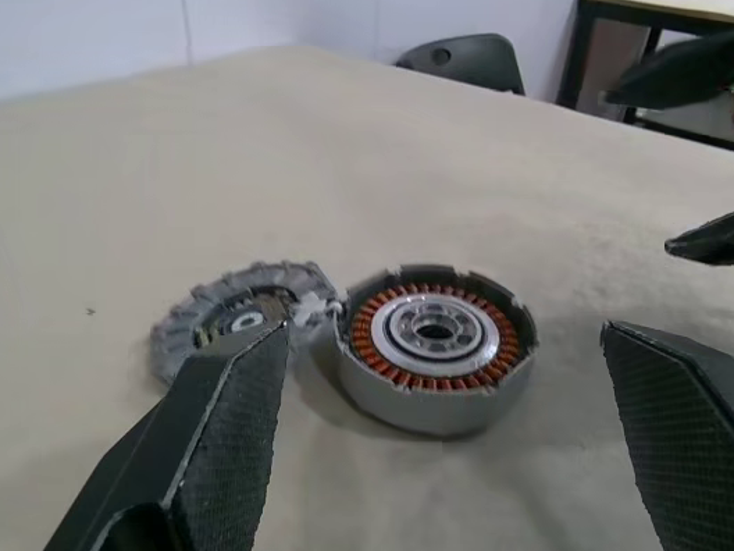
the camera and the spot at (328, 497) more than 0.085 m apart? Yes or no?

Yes

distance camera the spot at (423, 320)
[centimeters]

About 23.5 cm

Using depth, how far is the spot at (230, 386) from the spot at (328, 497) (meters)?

About 0.127 m

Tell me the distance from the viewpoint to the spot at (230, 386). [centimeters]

About 7.6 cm

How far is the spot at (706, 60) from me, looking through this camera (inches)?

About 8.3 in

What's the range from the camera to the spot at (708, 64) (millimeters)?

About 210 mm

